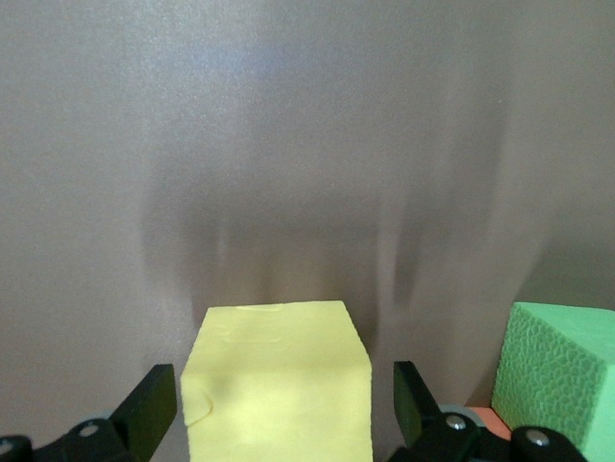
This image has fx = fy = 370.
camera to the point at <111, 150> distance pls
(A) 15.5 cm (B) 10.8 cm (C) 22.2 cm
(A)

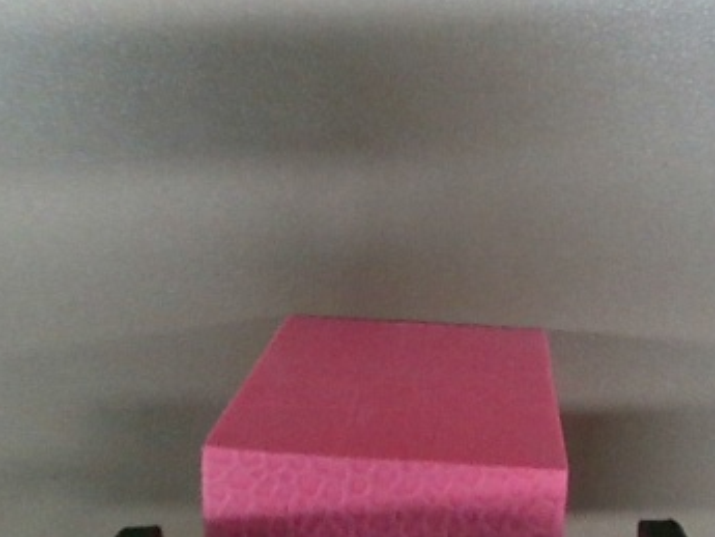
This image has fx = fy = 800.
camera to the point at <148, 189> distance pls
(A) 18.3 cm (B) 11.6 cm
(A)

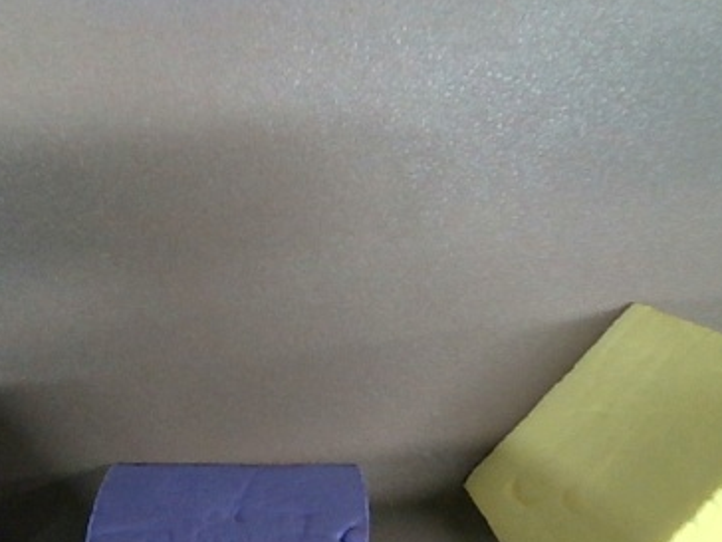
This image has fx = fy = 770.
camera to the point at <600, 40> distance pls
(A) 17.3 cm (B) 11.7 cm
(A)

